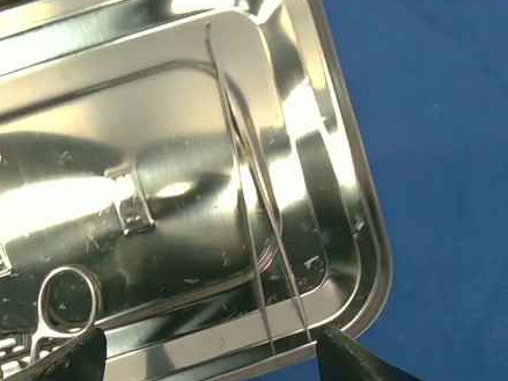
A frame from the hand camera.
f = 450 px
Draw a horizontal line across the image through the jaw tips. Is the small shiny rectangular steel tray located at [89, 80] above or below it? above
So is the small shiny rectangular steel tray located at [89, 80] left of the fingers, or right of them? left
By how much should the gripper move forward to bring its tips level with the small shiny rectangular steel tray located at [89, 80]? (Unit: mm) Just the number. 89
